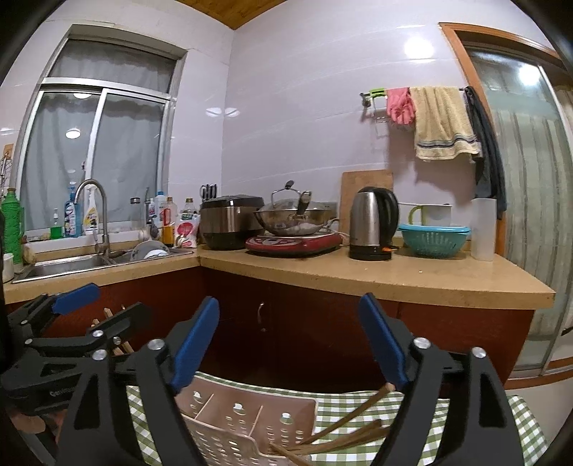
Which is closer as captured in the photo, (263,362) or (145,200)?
(263,362)

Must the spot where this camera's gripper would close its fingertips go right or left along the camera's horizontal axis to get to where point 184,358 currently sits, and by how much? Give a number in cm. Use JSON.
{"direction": "left", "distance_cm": 4.2}

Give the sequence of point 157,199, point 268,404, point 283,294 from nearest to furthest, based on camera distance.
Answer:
point 268,404, point 283,294, point 157,199

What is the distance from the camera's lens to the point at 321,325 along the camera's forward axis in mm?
540

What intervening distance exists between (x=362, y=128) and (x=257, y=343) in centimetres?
105.6

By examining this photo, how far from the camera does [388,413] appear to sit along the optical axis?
0.264 meters

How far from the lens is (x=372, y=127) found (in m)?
0.913

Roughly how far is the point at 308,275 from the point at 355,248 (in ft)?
0.755

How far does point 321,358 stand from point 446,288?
1.234 feet

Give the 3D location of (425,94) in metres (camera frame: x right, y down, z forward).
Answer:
(0.605, -0.649, 0.658)

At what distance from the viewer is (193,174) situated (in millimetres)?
1360

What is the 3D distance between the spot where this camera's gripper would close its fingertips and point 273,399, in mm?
148

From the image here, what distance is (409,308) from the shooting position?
16.10 inches

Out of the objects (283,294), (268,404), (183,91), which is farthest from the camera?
(183,91)

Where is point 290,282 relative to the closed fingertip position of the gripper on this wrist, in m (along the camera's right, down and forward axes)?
(0.004, 0.070, 0.439)

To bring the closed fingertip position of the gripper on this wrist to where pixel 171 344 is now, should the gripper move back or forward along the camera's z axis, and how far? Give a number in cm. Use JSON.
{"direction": "back", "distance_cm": 5.5}

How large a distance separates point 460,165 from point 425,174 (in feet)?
0.592

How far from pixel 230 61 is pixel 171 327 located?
210.7 cm

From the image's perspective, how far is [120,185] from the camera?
1082 mm

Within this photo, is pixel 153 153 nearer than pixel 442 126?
No

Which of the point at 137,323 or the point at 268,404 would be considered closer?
the point at 137,323

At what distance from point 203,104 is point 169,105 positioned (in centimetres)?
26.8

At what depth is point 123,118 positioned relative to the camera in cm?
101.5

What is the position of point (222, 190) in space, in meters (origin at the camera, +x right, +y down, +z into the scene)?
(-0.492, -0.382, 1.561)

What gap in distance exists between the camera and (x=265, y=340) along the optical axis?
0.664 metres

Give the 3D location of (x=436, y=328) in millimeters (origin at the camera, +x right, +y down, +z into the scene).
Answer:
(325, 189, 372)

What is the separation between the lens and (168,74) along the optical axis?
3.916ft
